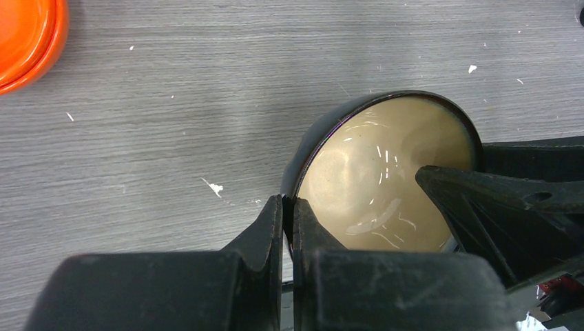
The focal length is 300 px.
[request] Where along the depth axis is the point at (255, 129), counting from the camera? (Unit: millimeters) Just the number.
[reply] 257
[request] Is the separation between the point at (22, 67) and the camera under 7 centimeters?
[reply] Nope.
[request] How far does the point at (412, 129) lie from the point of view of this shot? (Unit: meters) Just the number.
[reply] 0.177
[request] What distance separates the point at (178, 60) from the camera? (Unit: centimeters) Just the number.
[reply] 23.4
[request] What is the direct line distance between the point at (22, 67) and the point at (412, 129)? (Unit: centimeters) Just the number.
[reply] 22.3
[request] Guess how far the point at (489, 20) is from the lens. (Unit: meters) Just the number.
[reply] 0.296
